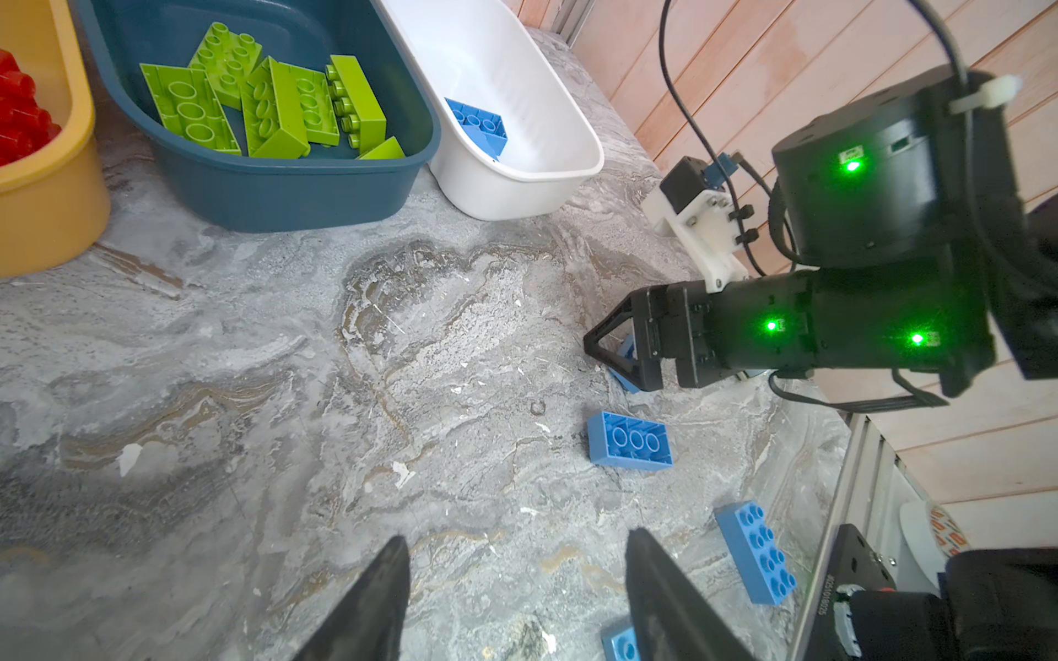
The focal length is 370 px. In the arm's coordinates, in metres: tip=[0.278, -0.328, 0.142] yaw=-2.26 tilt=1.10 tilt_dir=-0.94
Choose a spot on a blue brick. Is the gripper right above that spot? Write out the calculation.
Blue brick: pixel (626, 442)
Where the gripper would land: (407, 569)
Error right in the picture ≈ 0.141 m
Error up in the picture ≈ 0.077 m
Picture right, in the arm's axes = (cos(yaw), sin(yaw)) = (cos(-2.26), sin(-2.26)) = (-0.636, -0.772)
Picture up, in the arm's axes = (-sin(yaw), cos(yaw)) = (0.772, -0.636)
Move = error right · picture right + error up · picture up = 0.141 · (-0.636, -0.772) + 0.077 · (0.772, -0.636) = (-0.030, -0.158) m
Goal = tip + move = (0.278, -0.328) + (-0.030, -0.158) = (0.248, -0.486) m
Distance to move = √((-0.030)² + (-0.158)²) = 0.161 m
Lined up (within 0.02 m)? 0.161 ≥ 0.02, so no
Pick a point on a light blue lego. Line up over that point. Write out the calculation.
Light blue lego: pixel (619, 637)
Where the gripper would land: (407, 569)
Error right in the picture ≈ 0.129 m
Error up in the picture ≈ -0.030 m
Picture right, in the arm's axes = (cos(yaw), sin(yaw)) = (cos(-2.26), sin(-2.26)) = (-0.636, -0.772)
Picture up, in the arm's axes = (-sin(yaw), cos(yaw)) = (0.772, -0.636)
Move = error right · picture right + error up · picture up = 0.129 · (-0.636, -0.772) + (-0.030) · (0.772, -0.636) = (-0.105, -0.081) m
Goal = tip + move = (0.278, -0.328) + (-0.105, -0.081) = (0.173, -0.409) m
Distance to move = √((-0.105)² + (-0.081)²) = 0.133 m
Already lined up (within 0.02 m)? 0.133 ≥ 0.02, so no
